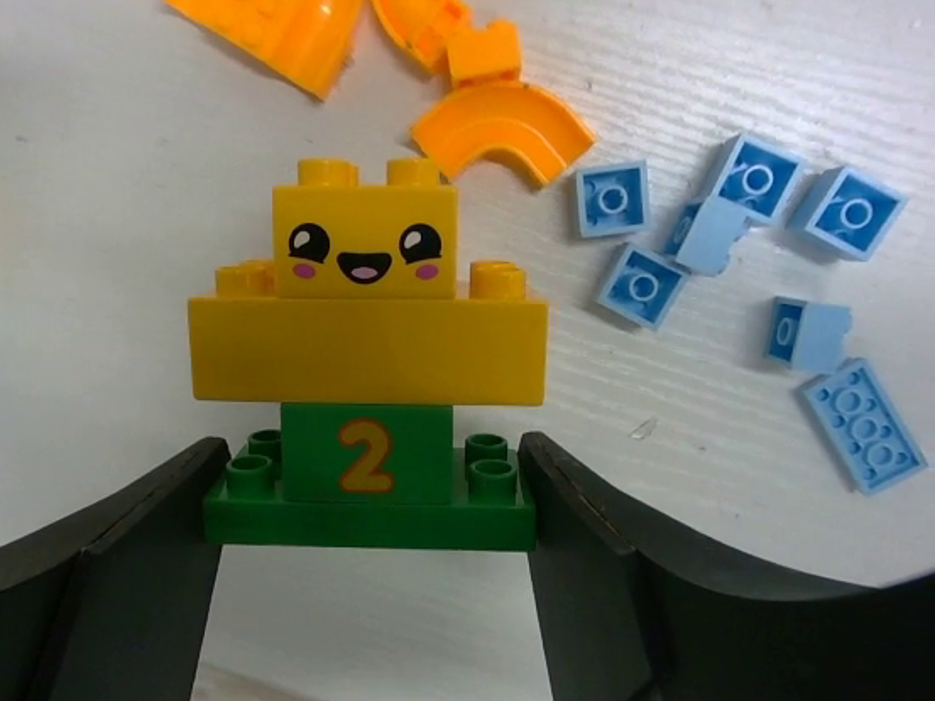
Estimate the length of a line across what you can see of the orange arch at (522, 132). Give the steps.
True size ≈ 4.2 cm
Opposite edges: (417, 123), (594, 139)
Size in pixels = √((594 - 417)² + (139 - 123)²) = 178 px
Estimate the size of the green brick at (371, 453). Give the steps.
True size ≈ 3.0 cm
Opposite edges: (283, 452), (451, 455)
Size in pixels = √((451 - 283)² + (455 - 452)²) = 168 px
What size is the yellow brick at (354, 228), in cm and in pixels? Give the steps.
True size ≈ 3.1 cm
Opposite edges: (274, 228), (457, 228)
Size in pixels = 457 - 274 = 183 px
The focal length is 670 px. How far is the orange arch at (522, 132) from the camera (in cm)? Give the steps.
Distance from the camera = focal length × true size / size in pixels = 670 × 4.2 / 178 = 15.8 cm
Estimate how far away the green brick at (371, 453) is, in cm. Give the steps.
Distance from the camera = focal length × true size / size in pixels = 670 × 3.0 / 168 = 12.0 cm
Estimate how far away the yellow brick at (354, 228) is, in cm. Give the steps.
Distance from the camera = focal length × true size / size in pixels = 670 × 3.1 / 183 = 11.3 cm
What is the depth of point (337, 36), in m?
0.157
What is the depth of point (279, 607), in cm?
19.5
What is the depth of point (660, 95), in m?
0.159
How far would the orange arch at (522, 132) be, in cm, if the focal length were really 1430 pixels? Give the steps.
Distance from the camera = focal length × true size / size in pixels = 1430 × 4.2 / 178 = 33.7 cm
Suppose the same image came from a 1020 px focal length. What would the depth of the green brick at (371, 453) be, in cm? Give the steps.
Distance from the camera = focal length × true size / size in pixels = 1020 × 3.0 / 168 = 18.2 cm
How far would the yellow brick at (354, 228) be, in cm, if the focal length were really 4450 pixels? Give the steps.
Distance from the camera = focal length × true size / size in pixels = 4450 × 3.1 / 183 = 75.4 cm
